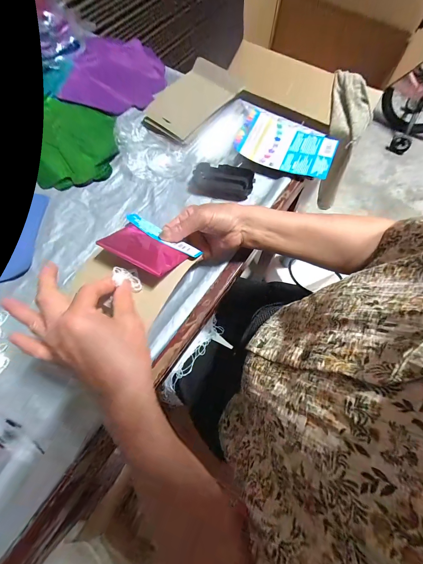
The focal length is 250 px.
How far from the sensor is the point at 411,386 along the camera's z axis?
0.518 feet

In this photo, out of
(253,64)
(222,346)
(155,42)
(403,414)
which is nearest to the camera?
(403,414)

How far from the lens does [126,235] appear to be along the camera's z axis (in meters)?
0.319

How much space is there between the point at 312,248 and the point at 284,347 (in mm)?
154

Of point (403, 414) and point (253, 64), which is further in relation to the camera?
point (253, 64)

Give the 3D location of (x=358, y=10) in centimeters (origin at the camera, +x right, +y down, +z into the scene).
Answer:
(60.3, -111.0, 102.0)

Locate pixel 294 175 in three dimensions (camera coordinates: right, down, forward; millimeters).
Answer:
(152, -197, 459)

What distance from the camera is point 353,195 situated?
53.15 inches

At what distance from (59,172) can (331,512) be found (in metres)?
0.615

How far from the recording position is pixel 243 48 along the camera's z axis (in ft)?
3.071

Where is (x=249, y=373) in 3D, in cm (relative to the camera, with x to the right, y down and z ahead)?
(4.9, 11.7, 31.8)

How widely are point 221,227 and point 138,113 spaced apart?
0.400 metres

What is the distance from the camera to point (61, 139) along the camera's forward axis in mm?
514

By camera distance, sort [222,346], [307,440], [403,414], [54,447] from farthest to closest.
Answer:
1. [222,346]
2. [54,447]
3. [307,440]
4. [403,414]

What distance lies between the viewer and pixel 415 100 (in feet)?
5.116

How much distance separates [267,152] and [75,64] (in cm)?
52.5

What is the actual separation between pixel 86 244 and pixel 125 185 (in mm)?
139

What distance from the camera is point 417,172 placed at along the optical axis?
5.069 ft

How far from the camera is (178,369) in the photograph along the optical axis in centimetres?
52.5

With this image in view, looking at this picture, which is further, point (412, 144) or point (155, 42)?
point (412, 144)

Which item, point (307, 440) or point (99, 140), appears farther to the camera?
point (99, 140)

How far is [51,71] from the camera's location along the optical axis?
595 mm

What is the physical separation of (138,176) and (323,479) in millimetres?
503
